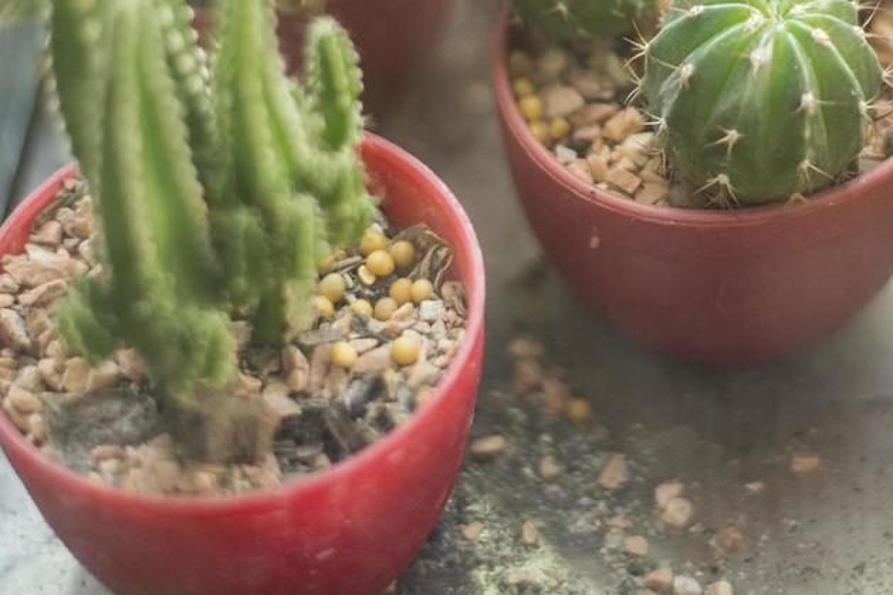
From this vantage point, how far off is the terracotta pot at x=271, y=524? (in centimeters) 44.9 cm.
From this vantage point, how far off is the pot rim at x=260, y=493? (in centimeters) 44.6 cm.
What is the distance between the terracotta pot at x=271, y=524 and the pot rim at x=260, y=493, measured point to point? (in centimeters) 0.6 cm.
